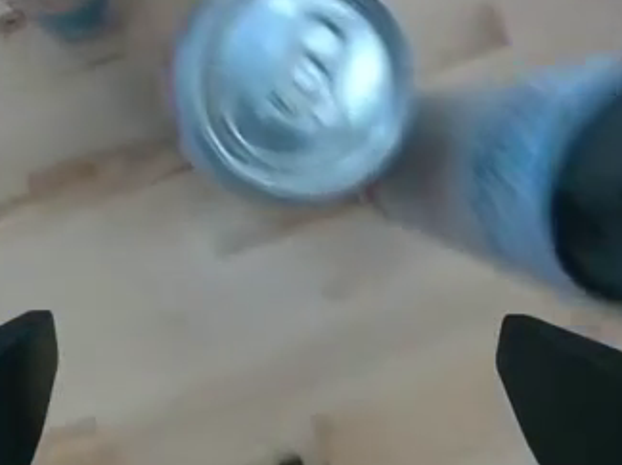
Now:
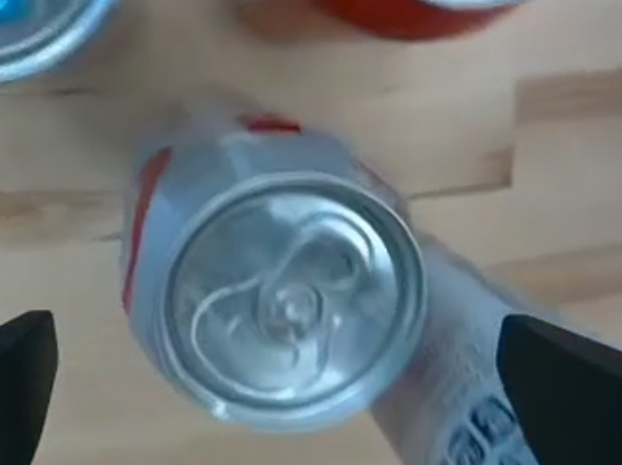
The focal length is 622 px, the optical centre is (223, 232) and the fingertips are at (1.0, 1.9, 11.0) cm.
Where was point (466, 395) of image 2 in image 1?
[478, 153]
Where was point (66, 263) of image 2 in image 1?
[134, 209]
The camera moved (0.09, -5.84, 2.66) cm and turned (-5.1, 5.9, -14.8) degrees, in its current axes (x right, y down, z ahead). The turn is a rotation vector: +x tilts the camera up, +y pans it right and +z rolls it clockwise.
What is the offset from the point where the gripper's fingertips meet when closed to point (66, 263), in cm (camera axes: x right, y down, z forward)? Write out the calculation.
Same point in image 1: (134, 209)
Lens distortion: small
Corrected for the turn = (134, 209) rotated by (5.1, -5.9, 14.8) degrees = (83, 122)
Shift in y = 122 - 263 = -141 px
Pixels from centre = 122 - 232 = -110 px
Depth = (focal length * move down - pixels from centre * move ahead) / shift = (622 * (-5.84) - (-110) * 2.66) / (-141) = (-3632.48 - (-292.6)) / (-141) = -3339.88 / (-141) = 23.7 cm
Right of the camera = (x - centre x) * depth / focal length = (66 - 223) * 23.7 / 622 = -6.0 cm
Down from the camera = (y - centre y) * depth / focal length = (263 - 232) * 23.7 / 622 = 1.2 cm
From the fingertips = (right, down, depth) - fingertips = (-6.0, 1.2, 23.7) - (1.0, 1.9, 11.0) = (-7.0, -0.7, 12.7) cm
Between the fingers? no
